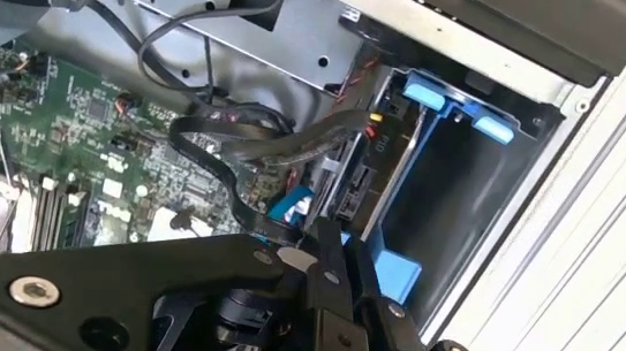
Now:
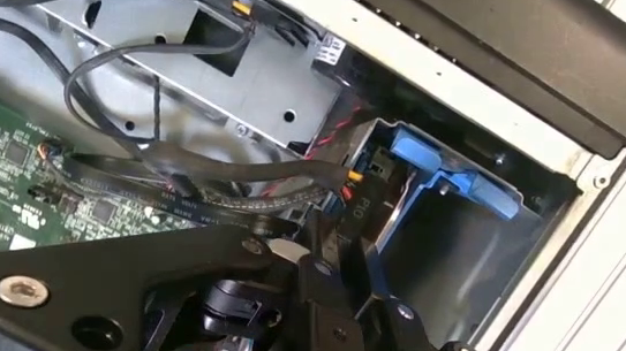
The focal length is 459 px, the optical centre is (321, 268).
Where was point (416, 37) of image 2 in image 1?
[420, 2]
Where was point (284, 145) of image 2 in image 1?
[320, 87]
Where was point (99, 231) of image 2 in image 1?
[172, 170]
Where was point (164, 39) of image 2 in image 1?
[213, 5]
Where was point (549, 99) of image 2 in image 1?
[533, 41]
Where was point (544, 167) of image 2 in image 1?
[532, 99]
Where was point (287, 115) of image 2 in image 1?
[321, 61]
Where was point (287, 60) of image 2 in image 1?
[318, 12]
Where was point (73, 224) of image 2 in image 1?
[149, 166]
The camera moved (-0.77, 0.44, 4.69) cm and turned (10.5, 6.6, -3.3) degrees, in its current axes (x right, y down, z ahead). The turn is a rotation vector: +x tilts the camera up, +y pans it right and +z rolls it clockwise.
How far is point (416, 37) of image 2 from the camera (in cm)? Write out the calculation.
Match in image 1: (420, 2)
Lens distortion: small
Corrected for the turn = (420, 2) rotated by (-10.5, -6.6, 3.3) degrees = (371, 112)
Parallax in y = 112 − 37 = 75 px
Pixels from centre = 112 − 268 = -156 px
Depth = (focal length × move down − pixels from centre × move ahead) ÷ parallax = (459 × 0.44 − (-156) × 4.69) ÷ 75 = (201.96 − (-731.64)) ÷ 75 = 933.6 ÷ 75 = 12.4 cm
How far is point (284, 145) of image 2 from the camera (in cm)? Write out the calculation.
Match in image 1: (320, 87)
Lens distortion: small
Corrected for the turn = (320, 87) rotated by (-10.5, -6.6, 3.3) degrees = (276, 177)
Parallax in y = 177 − 145 = 32 px
Pixels from centre = 177 − 268 = -91 px
Depth = (focal length × move down − pixels from centre × move ahead) ÷ parallax = (459 × 0.44 − (-91) × 4.69) ÷ 32 = (201.96 − (-426.79)) ÷ 32 = 628.75 ÷ 32 = 19.6 cm
